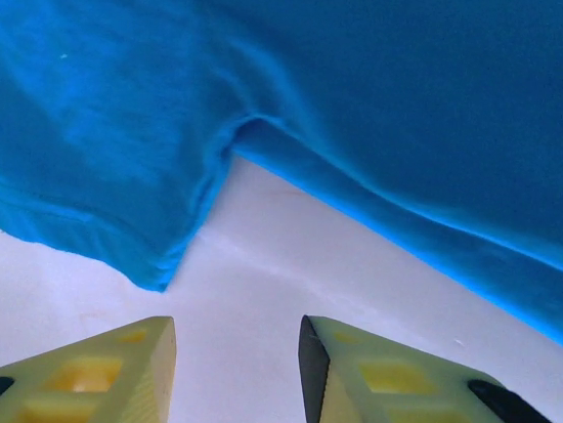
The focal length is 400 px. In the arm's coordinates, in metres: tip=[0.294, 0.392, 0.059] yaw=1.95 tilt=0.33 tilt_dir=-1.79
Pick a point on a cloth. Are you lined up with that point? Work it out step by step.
Cloth: pixel (90, 84)
Going straight down, the gripper lands at: (272, 263)
Offset right in the picture ≈ -0.059 m
Offset up in the picture ≈ 0.056 m
Picture right, in the arm's axes = (cos(yaw), sin(yaw)) = (cos(1.95), sin(1.95)) = (-0.370, 0.929)
Picture up, in the arm's axes = (-sin(yaw), cos(yaw)) = (-0.929, -0.370)
Move = offset right × picture right + offset up × picture up = -0.059 × (-0.370, 0.929) + 0.056 × (-0.929, -0.370) = (-0.030, -0.076) m
Target = tip + move = (0.294, 0.392) + (-0.030, -0.076) = (0.264, 0.316) m
Length of the move = √((-0.030)² + (-0.076)²) = 0.082 m
Lined up (within 0.02 m)? 0.082 ≥ 0.02, so no
